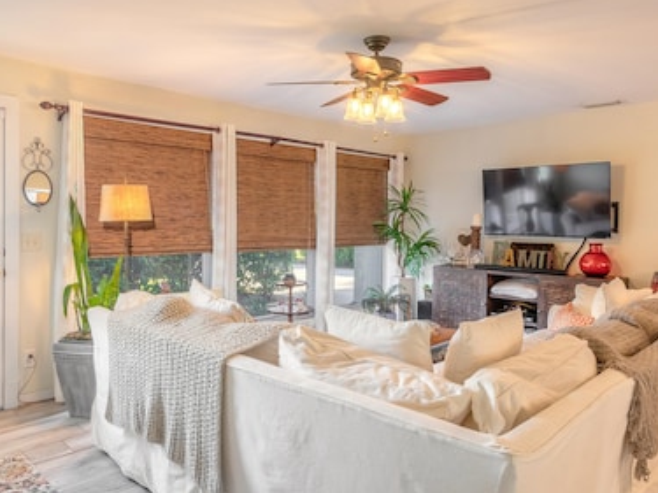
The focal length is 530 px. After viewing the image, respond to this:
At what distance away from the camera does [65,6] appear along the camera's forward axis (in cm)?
249

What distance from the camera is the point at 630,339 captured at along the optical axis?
2.20m

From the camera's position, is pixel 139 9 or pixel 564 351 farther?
pixel 139 9

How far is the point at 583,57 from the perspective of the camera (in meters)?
3.23

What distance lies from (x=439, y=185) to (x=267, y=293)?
228cm

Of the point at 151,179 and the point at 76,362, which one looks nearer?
the point at 76,362

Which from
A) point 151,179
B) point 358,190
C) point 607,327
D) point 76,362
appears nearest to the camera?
point 607,327

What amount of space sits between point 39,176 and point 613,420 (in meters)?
3.55

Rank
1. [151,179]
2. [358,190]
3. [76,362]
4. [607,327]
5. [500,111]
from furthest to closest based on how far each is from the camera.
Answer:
[358,190] → [500,111] → [151,179] → [76,362] → [607,327]

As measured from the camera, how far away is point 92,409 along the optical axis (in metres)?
3.08

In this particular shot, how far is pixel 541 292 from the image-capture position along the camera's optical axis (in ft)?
15.6

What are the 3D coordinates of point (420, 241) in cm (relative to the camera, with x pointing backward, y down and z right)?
(-589, -7, 100)

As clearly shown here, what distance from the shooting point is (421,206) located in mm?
6097

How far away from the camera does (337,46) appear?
9.88 feet

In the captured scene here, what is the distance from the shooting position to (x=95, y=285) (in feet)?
13.1

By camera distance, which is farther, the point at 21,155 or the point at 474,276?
the point at 474,276

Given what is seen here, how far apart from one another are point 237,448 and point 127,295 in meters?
1.31

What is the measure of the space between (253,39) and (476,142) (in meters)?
3.29

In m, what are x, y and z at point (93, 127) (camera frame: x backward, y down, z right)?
(-3.70, -0.86, -1.68)

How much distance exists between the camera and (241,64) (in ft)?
11.2

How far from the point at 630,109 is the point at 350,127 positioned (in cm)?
258

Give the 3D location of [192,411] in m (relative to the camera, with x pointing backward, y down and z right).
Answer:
(-2.03, 0.62, -0.52)

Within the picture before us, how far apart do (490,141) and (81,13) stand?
4093 mm
